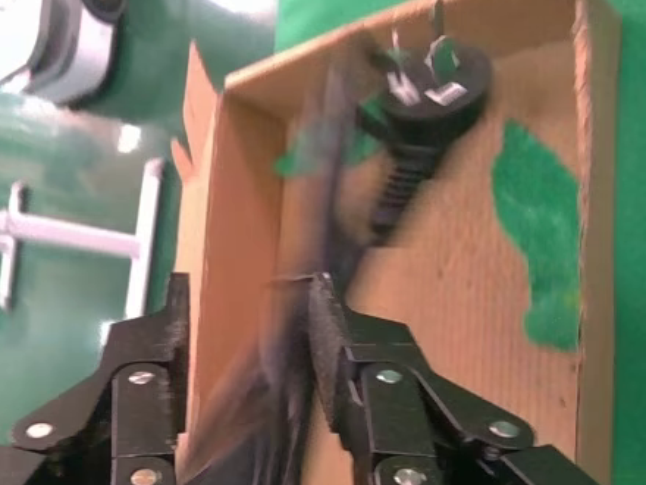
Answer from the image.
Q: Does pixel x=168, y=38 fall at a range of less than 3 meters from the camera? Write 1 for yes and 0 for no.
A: 1
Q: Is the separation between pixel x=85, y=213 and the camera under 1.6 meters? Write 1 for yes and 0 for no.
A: 0
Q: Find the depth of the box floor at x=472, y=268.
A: It's 0.29 meters away.
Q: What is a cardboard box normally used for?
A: Storing or transporting items.
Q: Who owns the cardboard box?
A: The photo cannot tell who owns it.
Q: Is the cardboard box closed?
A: No, it is open.
